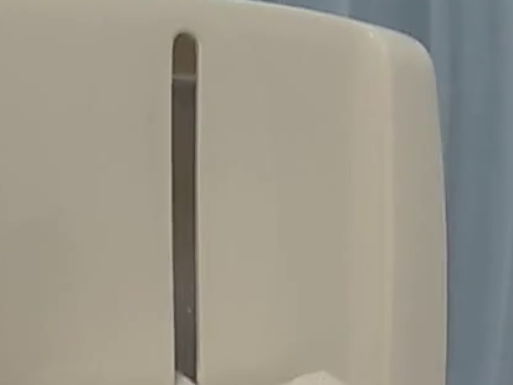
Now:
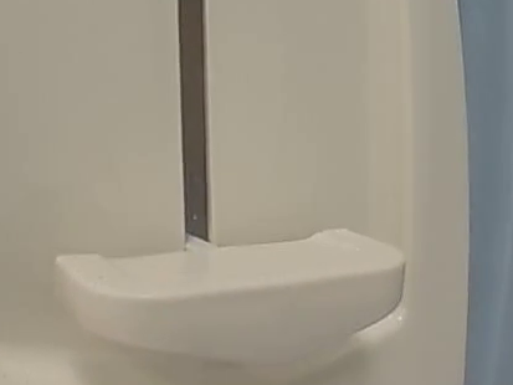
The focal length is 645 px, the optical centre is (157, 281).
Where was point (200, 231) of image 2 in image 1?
[189, 375]
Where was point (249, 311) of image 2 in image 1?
out of view
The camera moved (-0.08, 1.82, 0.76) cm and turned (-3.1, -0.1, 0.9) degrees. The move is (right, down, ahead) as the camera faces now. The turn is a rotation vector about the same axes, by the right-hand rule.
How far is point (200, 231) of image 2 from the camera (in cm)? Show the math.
In image 1: (189, 375)
Lens distortion: small
Corrected for the turn = (189, 375) rotated by (3.1, 0.1, -0.9) degrees = (191, 339)
Disparity in y = 339 - 231 = 108 px
Pixels from centre = 339 - 281 = 58 px
Depth = (focal length * move down - pixels from centre * move ahead) / disparity = (645 * 1.82 - 58 * 0.76) / 108 = (1173.9 - 44.08) / 108 = 1129.82 / 108 = 10.5 cm
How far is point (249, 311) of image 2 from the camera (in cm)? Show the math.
In image 1: out of view, so can't triangulate
Estimated depth ~ 7.8 cm
